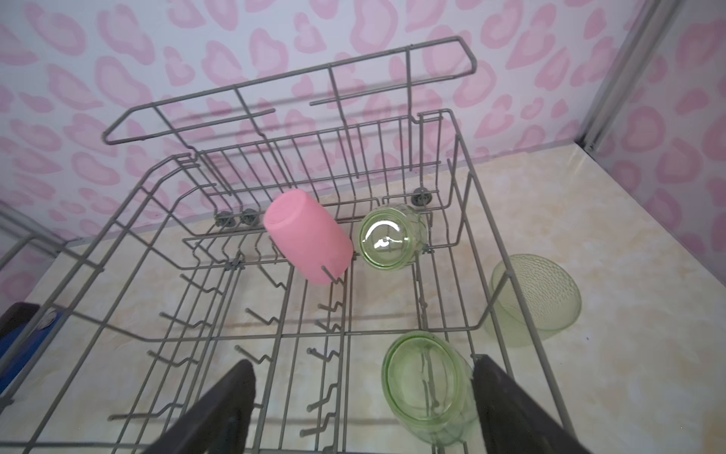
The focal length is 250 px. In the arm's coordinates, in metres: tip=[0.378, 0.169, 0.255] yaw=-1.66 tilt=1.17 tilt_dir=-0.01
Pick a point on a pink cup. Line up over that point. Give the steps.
Pink cup: at (308, 237)
Where the gripper would land: (390, 413)
Gap right in the image ≈ -0.076 m
Gap up in the image ≈ 0.154 m
Image right, in the arm's axes = (cos(yaw), sin(yaw)) = (cos(-1.66), sin(-1.66)) = (-0.089, -0.996)
Image up, in the arm's axes = (-sin(yaw), cos(yaw)) = (0.996, -0.089)
Move = gap right * image right + gap up * image up = -0.076 * (-0.089, -0.996) + 0.154 * (0.996, -0.089) = (0.160, 0.062) m
New position = tip + move = (0.378, 0.169) + (0.160, 0.062) = (0.538, 0.231) m
Length of the move = sqrt(0.160^2 + 0.062^2) = 0.172 m
Lined up to begin with (within 0.02 m)? 0.172 >= 0.02, so no
